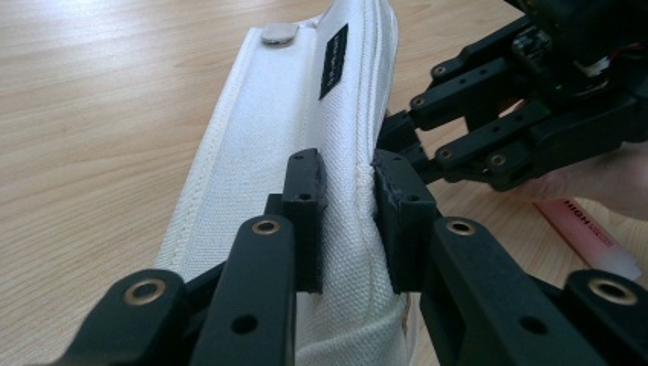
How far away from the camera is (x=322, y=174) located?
107 millimetres

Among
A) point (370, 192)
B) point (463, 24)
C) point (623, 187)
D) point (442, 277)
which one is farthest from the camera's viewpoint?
point (463, 24)

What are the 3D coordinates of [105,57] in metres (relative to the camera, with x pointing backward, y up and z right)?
(-0.227, 0.087, -0.151)

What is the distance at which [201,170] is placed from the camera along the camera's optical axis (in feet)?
0.613

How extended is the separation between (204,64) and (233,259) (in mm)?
220

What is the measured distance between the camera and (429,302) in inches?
3.02

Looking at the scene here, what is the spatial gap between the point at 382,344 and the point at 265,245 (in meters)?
0.042

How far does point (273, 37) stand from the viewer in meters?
0.254

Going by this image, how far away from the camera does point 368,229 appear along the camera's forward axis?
93 mm

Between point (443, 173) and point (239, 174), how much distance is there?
0.108 m

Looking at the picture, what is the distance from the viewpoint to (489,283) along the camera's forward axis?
0.059 m

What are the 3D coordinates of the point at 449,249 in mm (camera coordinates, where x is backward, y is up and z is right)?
(-68, -14, 26)

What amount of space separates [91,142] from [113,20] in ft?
0.411

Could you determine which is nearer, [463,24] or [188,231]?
[188,231]

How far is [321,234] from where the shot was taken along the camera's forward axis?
93 mm

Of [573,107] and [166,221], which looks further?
[166,221]

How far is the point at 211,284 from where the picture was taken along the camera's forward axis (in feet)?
0.236
